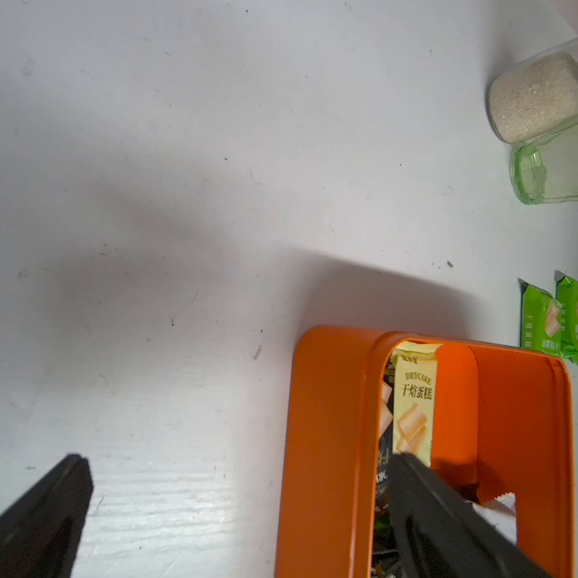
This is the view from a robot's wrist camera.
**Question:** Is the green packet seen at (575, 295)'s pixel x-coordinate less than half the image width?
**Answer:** no

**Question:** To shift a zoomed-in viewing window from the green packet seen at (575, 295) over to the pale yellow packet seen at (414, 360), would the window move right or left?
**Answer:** left

